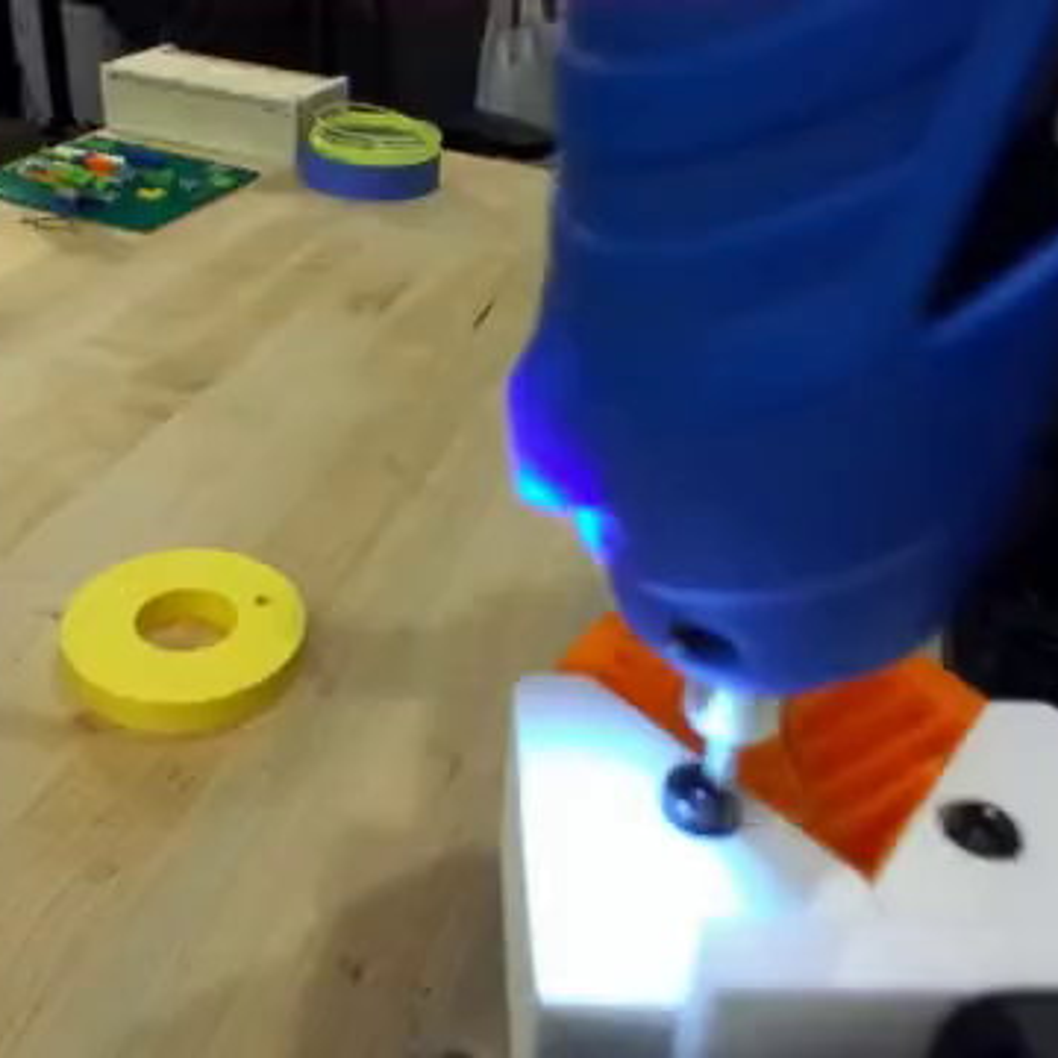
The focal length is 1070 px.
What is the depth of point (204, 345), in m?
0.62
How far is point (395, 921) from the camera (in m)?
0.32
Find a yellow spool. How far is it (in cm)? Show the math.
Position in the image: (168, 692)
Edges: (63, 642), (301, 642)
Size in the image = 301 − 63 = 238 px
True size ≈ 8.5 cm
Distance = focal length × true size / size in the image = 1070 × 8.5 / 238 = 38.2 cm
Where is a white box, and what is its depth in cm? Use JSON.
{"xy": [233, 107], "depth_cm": 90.4}
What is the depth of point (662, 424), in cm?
8.5
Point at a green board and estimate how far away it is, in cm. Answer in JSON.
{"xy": [183, 180], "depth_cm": 84.5}
